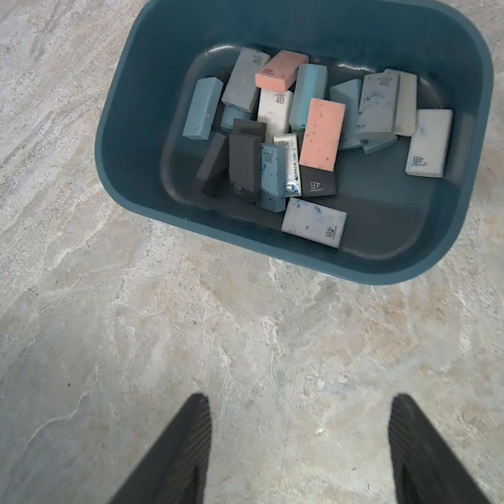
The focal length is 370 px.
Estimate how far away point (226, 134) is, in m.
0.305
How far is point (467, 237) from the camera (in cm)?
25.8
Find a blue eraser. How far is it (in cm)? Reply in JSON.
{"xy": [207, 87], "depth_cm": 28.7}
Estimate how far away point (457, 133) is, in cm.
25.2
